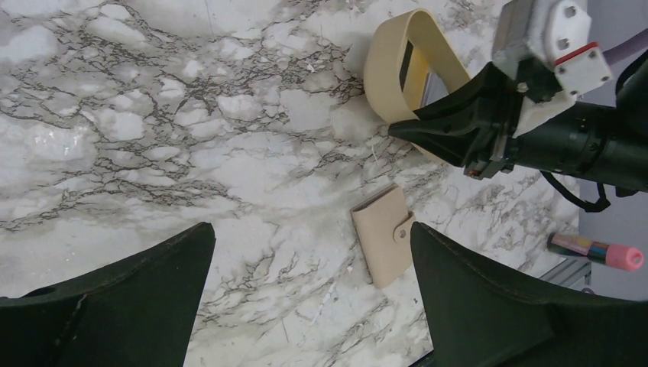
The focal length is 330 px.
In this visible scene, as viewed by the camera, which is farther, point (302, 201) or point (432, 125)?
point (302, 201)

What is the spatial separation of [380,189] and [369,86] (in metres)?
0.134

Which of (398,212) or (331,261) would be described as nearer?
(331,261)

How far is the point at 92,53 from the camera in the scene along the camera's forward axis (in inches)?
9.14

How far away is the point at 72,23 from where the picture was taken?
225 millimetres

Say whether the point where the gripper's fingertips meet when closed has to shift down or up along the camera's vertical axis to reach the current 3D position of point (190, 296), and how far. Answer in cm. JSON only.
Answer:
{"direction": "down", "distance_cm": 2.1}

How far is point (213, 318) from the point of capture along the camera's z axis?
0.301 m

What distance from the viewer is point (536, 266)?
2.086ft

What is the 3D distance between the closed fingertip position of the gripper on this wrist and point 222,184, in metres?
0.168

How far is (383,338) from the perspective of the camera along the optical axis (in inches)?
16.73

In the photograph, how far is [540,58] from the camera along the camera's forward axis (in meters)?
0.172

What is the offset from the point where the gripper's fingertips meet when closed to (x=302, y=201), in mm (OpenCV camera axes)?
(-18, -4, 189)

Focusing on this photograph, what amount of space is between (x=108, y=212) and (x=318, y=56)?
23.2cm

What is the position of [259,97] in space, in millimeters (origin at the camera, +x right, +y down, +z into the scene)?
(-62, -82, 302)

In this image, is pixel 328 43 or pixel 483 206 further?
pixel 483 206

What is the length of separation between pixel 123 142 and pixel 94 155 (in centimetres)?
2.1

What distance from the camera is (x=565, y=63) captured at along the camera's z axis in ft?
0.562

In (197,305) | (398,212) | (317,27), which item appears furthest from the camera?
(398,212)

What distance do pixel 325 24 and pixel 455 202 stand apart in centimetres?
30.0

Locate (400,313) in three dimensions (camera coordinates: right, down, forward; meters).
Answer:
(0.096, 0.167, 0.437)

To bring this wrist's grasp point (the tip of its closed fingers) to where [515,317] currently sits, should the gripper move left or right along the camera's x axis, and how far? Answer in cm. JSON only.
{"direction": "right", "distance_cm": 4.6}

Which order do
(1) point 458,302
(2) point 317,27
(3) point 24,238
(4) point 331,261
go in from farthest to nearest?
(4) point 331,261 > (2) point 317,27 > (3) point 24,238 > (1) point 458,302

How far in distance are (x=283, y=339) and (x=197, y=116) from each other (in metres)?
0.236

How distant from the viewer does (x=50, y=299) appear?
65mm

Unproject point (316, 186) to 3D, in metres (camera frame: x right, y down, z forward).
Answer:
(-0.011, 0.000, 0.346)

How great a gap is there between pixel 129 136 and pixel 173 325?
194 mm

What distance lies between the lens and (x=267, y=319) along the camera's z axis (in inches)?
13.00
